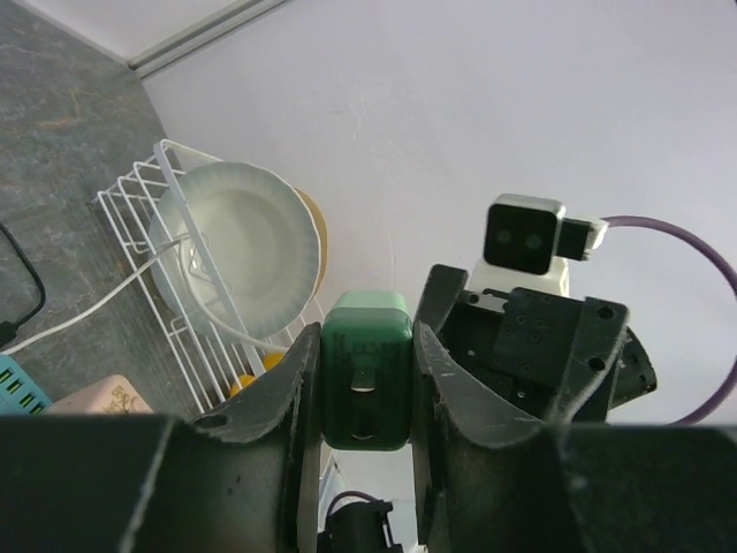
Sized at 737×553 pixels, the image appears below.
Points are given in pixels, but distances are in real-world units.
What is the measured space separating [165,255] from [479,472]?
0.55 metres

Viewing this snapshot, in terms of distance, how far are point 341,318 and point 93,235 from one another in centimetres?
46.3

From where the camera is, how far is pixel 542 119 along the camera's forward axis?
0.75 m

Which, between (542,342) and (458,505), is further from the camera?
(542,342)

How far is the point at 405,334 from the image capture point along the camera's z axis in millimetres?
127

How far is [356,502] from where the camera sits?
527mm

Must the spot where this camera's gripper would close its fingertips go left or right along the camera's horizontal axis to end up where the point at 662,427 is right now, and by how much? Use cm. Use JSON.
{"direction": "right", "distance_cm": 2.4}

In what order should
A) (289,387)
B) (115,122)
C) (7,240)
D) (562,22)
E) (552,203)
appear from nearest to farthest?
(289,387) < (552,203) < (7,240) < (115,122) < (562,22)

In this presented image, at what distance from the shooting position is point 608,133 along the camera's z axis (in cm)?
74.3

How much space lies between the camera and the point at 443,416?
0.08 meters

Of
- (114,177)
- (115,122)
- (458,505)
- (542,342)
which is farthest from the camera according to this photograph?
(115,122)

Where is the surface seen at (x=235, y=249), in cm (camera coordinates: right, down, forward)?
(-16.5, -3.4, 53.3)

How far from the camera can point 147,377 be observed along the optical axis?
0.47 meters

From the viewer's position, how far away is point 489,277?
0.919 feet

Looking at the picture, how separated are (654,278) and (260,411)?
84.5 cm

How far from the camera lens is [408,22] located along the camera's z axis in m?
0.75

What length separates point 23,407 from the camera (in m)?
0.30

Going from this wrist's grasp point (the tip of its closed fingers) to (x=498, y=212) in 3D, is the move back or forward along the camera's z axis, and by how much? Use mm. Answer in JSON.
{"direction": "forward", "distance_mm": 122}

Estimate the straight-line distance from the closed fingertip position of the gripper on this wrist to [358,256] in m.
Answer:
0.66

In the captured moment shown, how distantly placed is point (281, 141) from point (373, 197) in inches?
7.49

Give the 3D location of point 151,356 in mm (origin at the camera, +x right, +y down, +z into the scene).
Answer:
(-244, 86, 489)

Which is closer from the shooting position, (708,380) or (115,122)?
(115,122)

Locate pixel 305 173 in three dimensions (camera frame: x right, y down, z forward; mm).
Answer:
(-122, -184, 796)

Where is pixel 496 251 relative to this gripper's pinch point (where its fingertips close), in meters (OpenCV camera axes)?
(0.077, -0.035, 0.131)

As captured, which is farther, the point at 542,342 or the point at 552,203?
the point at 552,203

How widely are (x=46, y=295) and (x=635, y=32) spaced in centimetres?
88.5

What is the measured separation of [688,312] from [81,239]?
2.943 feet
